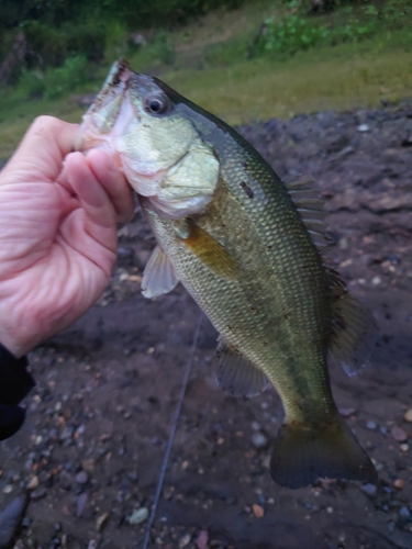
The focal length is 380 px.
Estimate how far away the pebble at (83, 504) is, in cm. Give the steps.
Edge pixels: (84, 492), (78, 516)
Real size ~ 2.4 cm
Size in the image = sqrt((84 - 78)**2 + (516 - 492)**2) = 25 px
Distance = focal length * real size / size in the image = 380 * 2.4 / 25 = 36.5 cm
